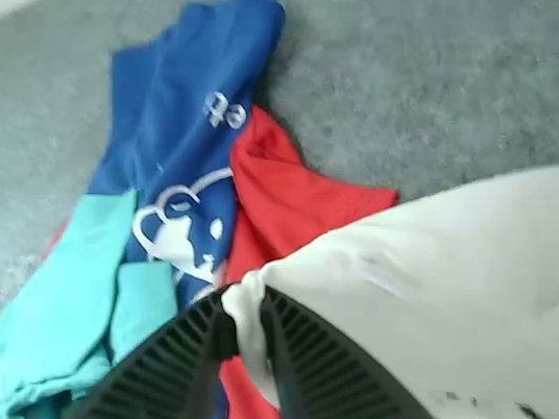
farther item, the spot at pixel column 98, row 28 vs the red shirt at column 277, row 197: the spot at pixel column 98, row 28
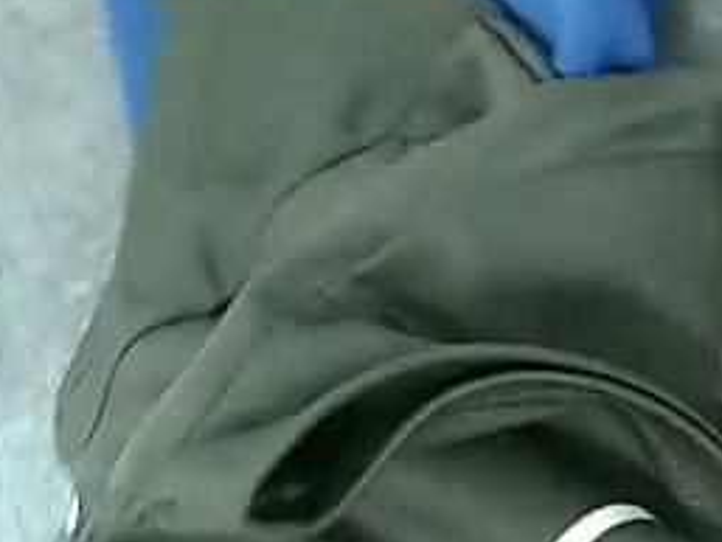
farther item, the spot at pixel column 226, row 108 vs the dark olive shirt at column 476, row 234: the spot at pixel column 226, row 108
